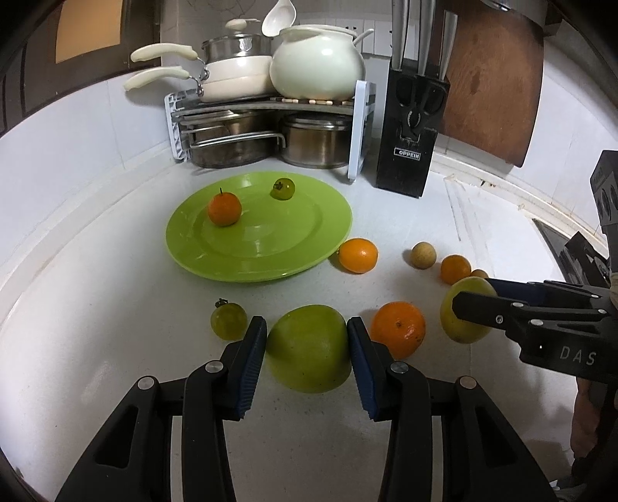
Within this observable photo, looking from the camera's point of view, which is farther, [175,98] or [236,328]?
[175,98]

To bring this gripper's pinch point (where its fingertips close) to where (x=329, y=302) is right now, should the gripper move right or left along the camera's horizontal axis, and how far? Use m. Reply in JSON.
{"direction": "right", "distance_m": 0.020}

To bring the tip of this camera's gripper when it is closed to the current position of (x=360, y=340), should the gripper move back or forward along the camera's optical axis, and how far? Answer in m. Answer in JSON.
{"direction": "back", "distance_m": 0.031}

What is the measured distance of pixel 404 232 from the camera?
0.922 ft

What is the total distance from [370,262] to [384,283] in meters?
0.026

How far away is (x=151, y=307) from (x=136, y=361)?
0.185ft

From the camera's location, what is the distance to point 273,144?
0.446 meters

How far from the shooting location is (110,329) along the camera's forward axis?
0.541 feet

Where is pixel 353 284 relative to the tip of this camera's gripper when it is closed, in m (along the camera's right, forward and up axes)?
(0.044, 0.088, 0.014)

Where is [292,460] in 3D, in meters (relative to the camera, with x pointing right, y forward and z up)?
(-0.008, 0.111, -0.124)

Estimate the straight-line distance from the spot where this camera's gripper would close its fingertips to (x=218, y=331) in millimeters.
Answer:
73

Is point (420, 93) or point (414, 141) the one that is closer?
point (420, 93)

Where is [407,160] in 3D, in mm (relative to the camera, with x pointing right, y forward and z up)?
(157, 321, 157)

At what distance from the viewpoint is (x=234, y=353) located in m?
0.089

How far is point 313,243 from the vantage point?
0.786ft

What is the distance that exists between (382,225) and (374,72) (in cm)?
37.6

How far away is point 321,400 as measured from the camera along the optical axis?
142 mm

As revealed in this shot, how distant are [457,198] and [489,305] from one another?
34.8 centimetres

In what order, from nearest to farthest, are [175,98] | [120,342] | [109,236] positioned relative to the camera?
[120,342] < [109,236] < [175,98]

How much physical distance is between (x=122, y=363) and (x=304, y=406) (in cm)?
15.5

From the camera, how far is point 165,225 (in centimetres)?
28.4

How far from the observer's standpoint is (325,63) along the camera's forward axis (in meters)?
0.247

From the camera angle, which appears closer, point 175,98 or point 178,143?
point 175,98

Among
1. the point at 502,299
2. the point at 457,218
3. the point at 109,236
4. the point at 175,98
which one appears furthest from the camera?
the point at 175,98

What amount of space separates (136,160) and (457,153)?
701mm

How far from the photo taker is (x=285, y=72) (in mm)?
269

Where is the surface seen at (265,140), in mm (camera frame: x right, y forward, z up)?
(-81, 419, 237)
